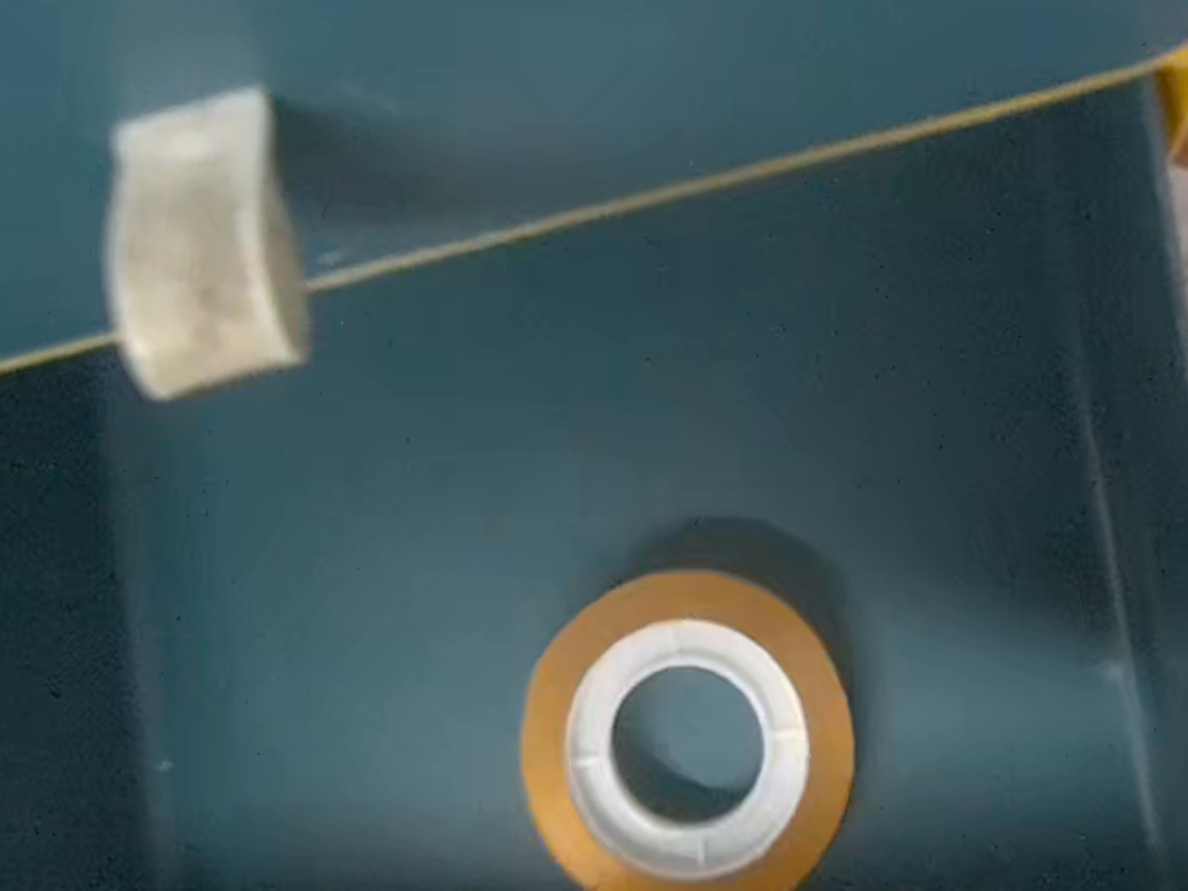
Q1. The white core width? Tell me briefly.
A1. Probably around 42 mm.

Q2. Can you tell how far the white core is from the camera? Tell me briefly.
A2. Depth: 207 mm.

